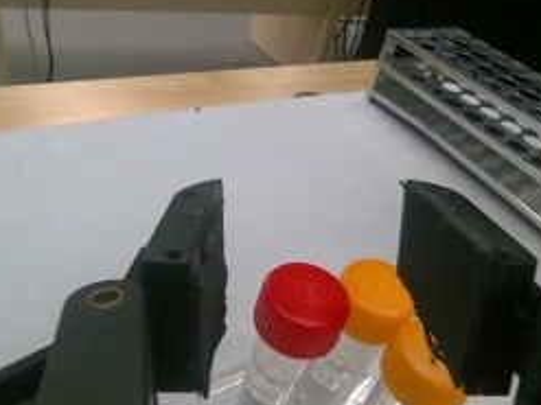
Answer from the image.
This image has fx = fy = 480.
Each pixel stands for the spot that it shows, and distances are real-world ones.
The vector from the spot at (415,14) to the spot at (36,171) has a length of 141.1 centimeters.
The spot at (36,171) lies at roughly 30.9 centimeters from the camera.
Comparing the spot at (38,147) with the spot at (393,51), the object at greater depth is the spot at (393,51).
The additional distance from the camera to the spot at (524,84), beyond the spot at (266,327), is 29.6 centimeters.
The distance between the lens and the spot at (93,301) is 7.0 centimeters.
